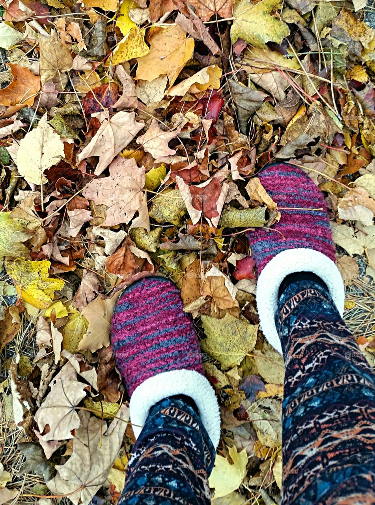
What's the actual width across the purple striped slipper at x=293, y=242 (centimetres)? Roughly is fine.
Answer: 12 cm
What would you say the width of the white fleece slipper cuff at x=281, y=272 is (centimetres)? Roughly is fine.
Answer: 12 cm
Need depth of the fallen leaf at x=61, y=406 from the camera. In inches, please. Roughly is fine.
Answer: 26 in
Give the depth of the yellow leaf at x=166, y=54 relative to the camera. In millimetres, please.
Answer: 645 mm
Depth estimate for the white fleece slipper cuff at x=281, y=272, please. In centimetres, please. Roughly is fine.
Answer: 66 cm
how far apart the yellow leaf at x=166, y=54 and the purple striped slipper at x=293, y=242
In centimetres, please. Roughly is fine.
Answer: 30 cm
